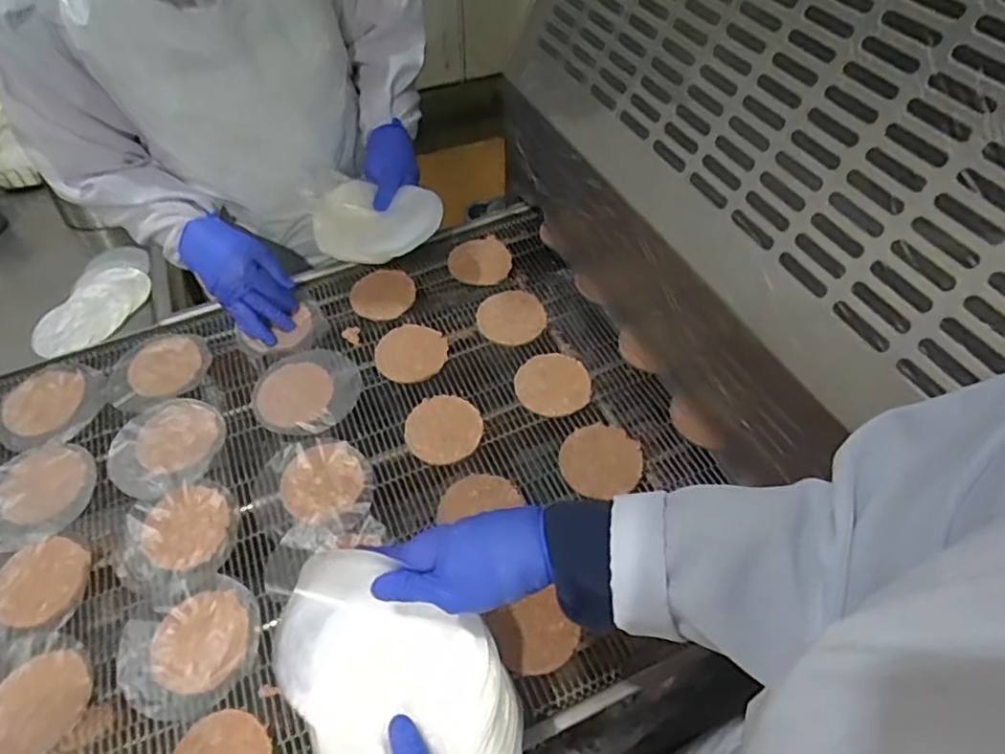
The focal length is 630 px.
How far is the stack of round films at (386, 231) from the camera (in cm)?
77.5
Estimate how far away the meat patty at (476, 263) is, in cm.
86.3
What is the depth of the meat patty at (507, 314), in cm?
79.2
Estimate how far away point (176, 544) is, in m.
0.635
